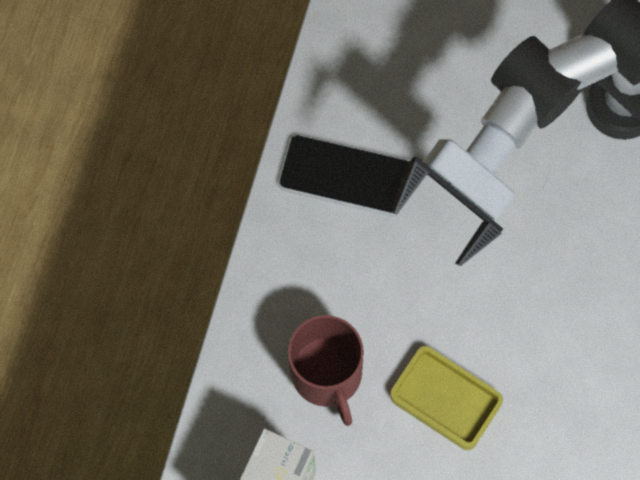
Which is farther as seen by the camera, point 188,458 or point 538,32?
point 538,32

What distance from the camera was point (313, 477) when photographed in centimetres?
174.7

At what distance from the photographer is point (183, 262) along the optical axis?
97.46 inches

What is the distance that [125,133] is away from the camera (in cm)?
254.6

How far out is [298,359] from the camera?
179.5cm

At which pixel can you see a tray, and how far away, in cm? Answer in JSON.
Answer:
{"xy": [446, 398], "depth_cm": 177.9}

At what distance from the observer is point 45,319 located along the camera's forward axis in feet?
8.034

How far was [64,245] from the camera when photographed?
97.90 inches

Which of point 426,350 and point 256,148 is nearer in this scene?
point 426,350

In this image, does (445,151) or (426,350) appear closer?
(445,151)

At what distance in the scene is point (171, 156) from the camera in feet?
8.308

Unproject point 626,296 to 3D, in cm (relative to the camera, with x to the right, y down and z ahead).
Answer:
(37.0, 6.8, 181.8)

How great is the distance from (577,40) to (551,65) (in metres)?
0.039

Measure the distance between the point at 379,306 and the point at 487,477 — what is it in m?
0.240

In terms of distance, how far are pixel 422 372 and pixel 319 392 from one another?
0.489 feet

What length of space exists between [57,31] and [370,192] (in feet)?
3.152

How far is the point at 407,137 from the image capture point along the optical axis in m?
1.884

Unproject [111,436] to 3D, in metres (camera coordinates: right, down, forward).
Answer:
(-0.331, 0.312, 2.389)
